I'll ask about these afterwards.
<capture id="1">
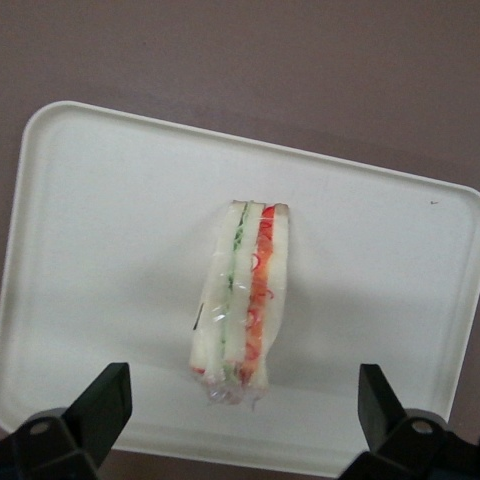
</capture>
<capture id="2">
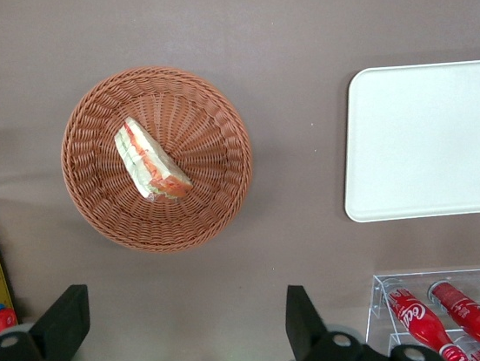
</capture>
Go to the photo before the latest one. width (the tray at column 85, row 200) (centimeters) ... 27
